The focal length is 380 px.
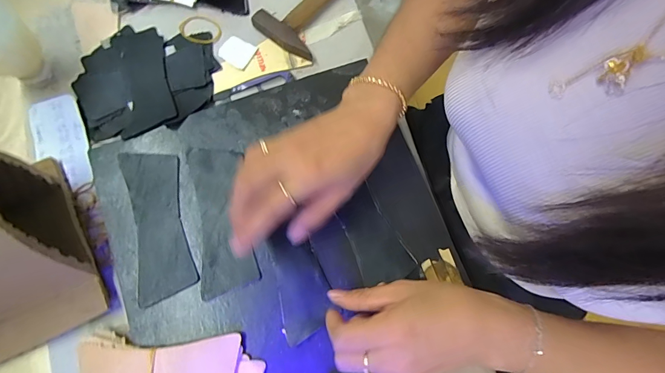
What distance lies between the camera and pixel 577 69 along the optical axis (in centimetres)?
19.8

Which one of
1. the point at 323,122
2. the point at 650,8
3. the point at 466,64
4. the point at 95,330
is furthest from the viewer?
the point at 95,330

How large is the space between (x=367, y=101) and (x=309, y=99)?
10.9 cm

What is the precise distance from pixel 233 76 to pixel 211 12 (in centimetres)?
9.0

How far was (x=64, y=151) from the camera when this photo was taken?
0.388 m

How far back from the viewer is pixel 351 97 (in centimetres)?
31.5

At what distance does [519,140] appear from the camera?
238mm

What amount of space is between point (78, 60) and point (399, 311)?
433 millimetres

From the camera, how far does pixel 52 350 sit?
341 mm

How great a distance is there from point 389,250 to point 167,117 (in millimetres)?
259

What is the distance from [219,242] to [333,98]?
7.42 inches

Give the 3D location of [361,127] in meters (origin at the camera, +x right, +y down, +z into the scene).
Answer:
(0.023, -0.047, 0.298)

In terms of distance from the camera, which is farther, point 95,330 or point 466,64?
point 95,330

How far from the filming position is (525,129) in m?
0.233

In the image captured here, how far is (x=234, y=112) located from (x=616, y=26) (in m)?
0.318

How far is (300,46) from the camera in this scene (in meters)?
0.427

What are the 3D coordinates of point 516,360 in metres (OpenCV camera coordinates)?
(0.134, 0.127, 0.272)

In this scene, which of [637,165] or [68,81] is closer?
[637,165]

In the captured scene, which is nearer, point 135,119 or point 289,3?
point 135,119

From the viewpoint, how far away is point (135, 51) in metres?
0.416

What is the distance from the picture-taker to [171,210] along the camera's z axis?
1.166 ft

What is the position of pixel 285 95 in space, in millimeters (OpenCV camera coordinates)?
(-50, -97, 400)

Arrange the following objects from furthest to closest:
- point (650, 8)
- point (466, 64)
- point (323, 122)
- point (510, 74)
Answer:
point (323, 122) → point (466, 64) → point (510, 74) → point (650, 8)
